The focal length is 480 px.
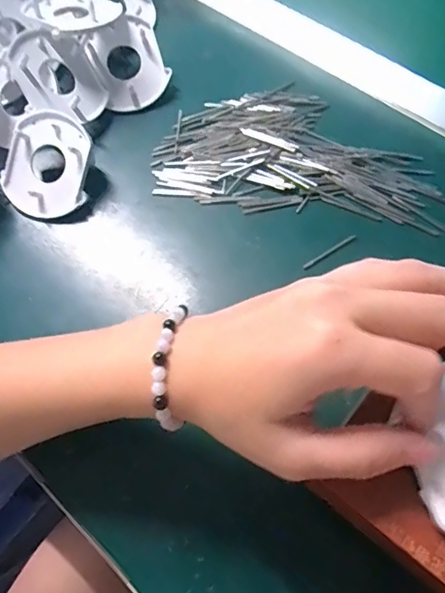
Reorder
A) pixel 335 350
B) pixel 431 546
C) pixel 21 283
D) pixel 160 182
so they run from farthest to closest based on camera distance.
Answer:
pixel 160 182, pixel 21 283, pixel 431 546, pixel 335 350

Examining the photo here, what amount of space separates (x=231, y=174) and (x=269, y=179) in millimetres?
27

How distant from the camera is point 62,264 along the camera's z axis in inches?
12.30

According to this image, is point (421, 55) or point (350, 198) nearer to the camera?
point (350, 198)

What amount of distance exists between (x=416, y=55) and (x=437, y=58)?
3.1 centimetres

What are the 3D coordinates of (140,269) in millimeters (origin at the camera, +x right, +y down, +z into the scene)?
(-53, -17, 309)

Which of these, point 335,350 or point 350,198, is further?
point 350,198

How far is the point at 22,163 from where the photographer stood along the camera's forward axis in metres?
0.331

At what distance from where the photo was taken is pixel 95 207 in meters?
0.341

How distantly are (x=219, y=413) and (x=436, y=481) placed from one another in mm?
86

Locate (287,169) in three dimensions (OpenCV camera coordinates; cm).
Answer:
(4.6, -8.9, 33.7)

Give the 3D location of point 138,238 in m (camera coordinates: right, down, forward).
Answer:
(-0.056, -0.039, 0.320)

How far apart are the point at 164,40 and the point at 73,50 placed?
0.263ft

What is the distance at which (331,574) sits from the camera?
0.769 feet

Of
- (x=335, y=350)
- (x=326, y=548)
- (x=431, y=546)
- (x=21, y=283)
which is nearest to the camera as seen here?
(x=335, y=350)

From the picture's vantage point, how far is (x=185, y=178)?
0.341m

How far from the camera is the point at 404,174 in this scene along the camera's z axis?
0.332m

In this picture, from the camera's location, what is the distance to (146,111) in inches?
14.56

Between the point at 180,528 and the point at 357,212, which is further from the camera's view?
the point at 357,212

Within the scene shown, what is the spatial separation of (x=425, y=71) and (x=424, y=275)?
0.652m

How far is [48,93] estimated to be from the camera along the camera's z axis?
345 mm

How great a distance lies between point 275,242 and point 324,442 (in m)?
0.166

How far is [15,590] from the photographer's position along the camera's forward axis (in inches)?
16.68
